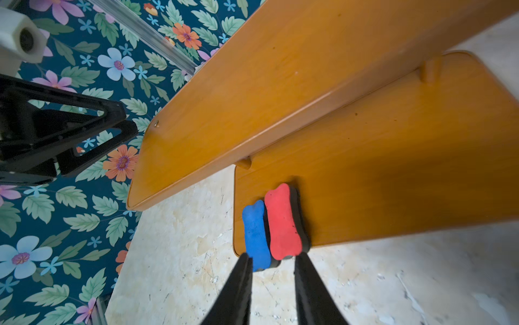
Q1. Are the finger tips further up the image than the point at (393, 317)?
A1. yep

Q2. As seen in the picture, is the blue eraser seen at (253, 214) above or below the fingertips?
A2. above

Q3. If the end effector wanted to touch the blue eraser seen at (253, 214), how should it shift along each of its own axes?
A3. left: 1.9 centimetres / down: 6.8 centimetres / forward: 10.6 centimetres

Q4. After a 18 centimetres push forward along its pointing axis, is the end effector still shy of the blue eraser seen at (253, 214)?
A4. nope

